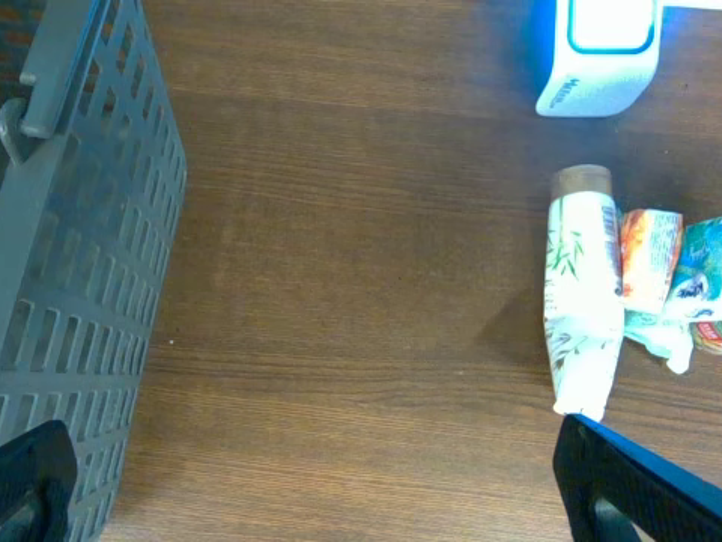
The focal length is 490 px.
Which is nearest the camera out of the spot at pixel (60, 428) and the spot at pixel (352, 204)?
spot at pixel (60, 428)

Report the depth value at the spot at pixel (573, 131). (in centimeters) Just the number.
48.7

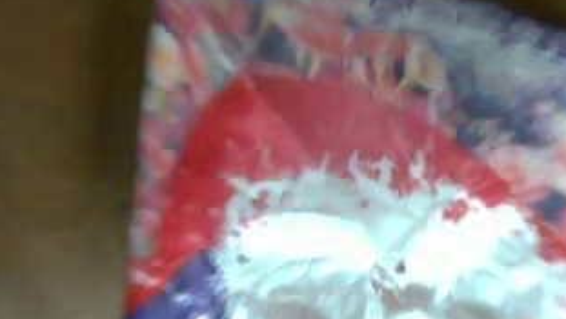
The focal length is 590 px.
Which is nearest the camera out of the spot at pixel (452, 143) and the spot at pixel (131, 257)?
spot at pixel (452, 143)

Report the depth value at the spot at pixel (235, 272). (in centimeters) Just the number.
14.4

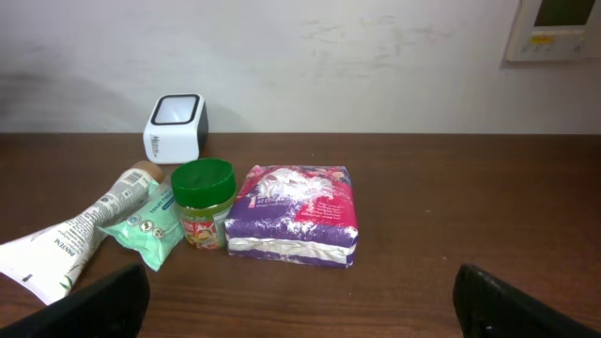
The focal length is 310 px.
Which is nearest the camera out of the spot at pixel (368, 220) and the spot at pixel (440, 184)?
spot at pixel (368, 220)

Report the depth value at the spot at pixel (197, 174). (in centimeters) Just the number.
32.2

